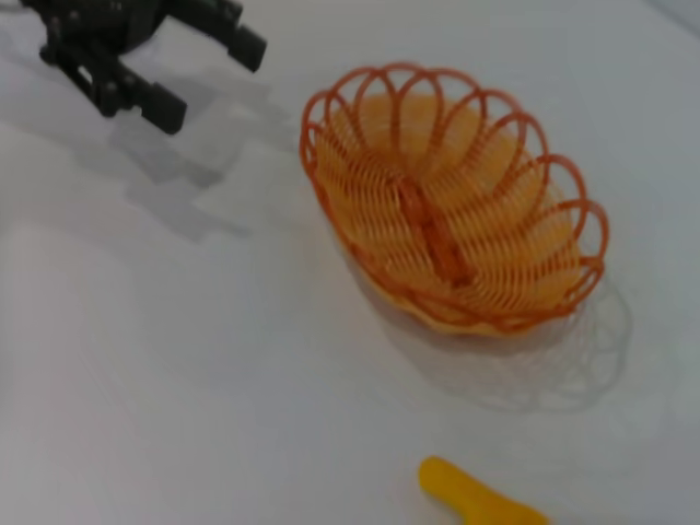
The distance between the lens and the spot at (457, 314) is 0.259 m.
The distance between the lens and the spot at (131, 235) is 0.331 m.
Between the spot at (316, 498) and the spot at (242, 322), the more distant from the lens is the spot at (242, 322).
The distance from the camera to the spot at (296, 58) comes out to 0.444 m.
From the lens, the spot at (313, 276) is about 0.319 m away.
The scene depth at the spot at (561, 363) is 0.292 m.
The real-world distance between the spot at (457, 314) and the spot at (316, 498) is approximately 0.087 m.
